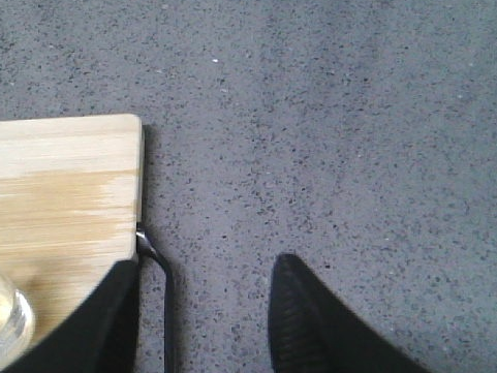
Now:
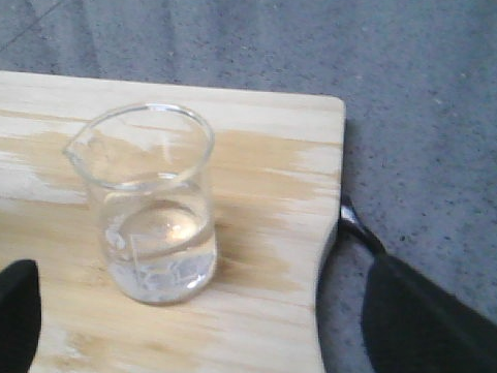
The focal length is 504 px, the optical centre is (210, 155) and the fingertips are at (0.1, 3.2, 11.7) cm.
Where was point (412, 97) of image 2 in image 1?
[204, 89]
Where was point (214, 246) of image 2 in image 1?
[31, 310]
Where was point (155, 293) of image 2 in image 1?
out of view
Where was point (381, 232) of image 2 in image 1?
[175, 243]
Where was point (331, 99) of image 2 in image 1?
[129, 117]
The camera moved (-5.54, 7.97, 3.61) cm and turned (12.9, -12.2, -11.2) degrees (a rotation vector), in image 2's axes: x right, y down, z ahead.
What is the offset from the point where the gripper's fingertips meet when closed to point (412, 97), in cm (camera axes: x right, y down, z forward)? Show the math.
Same point in image 1: (204, 89)
Lens distortion: small
Corrected for the turn = (204, 89) rotated by (-12.9, 12.2, 11.2) degrees = (314, 213)
Shift in y = 213 - 97 = 116 px
Pixels from centre = 213 - 155 = 58 px
Depth = (focal length * move down - pixels from centre * move ahead) / shift = (504 * 7.97 - 58 * 3.61) / 116 = (4016.88 - 209.38) / 116 = 3807.5 / 116 = 32.8 cm
Right of the camera ≈ 13.0 cm
Down from the camera ≈ -3.7 cm
Offset = (right, down, depth) - fingertips = (13.0, -3.7, 32.8) - (0.1, 3.2, 11.7) = (12.9, -6.9, 21.1) cm
Would closing now pinch that exact spot? no
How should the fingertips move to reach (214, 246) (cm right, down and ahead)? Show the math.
Same point in image 1: (31, 310)
Lens distortion: small
Corrected for the turn = (31, 310) rotated by (-12.9, 12.2, 11.2) degrees = (96, 401)
Shift in y = 401 - 246 = 155 px
Pixels from centre = 401 - 155 = 246 px
Depth = (focal length * move down - pixels from centre * move ahead) / shift = (504 * 7.97 - 246 * 3.61) / 155 = (4016.88 - 888.06) / 155 = 3128.82 / 155 = 20.2 cm
Right of the camera = (x - centre x) * depth / focal length = (214 - 210) * 20.2 / 504 = 0.2 cm
Down from the camera = (y - centre y) * depth / focal length = (246 - 155) * 20.2 / 504 = 3.6 cm
Offset = (right, down, depth) - fingertips = (0.2, 3.6, 20.2) - (0.1, 3.2, 11.7) = (0.1, 0.4, 8.5) cm
Would closing now pinch that exact spot? no
